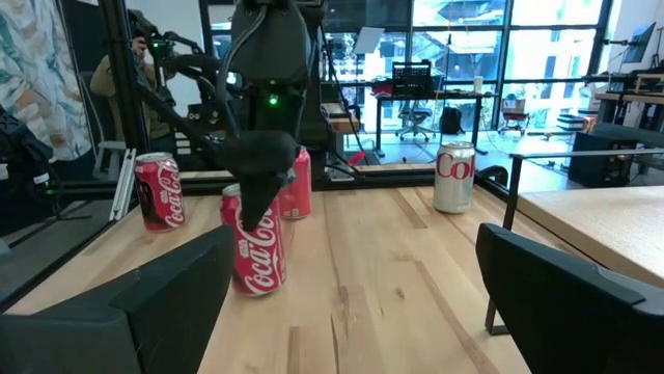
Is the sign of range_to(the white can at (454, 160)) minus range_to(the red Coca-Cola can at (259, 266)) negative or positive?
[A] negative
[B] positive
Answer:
[B] positive
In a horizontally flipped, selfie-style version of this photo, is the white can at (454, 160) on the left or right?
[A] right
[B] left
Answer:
[B] left
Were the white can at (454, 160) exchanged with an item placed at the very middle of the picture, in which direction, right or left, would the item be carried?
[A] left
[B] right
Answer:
[B] right
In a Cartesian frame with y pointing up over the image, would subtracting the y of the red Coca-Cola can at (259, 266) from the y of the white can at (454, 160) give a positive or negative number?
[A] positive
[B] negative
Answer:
[A] positive
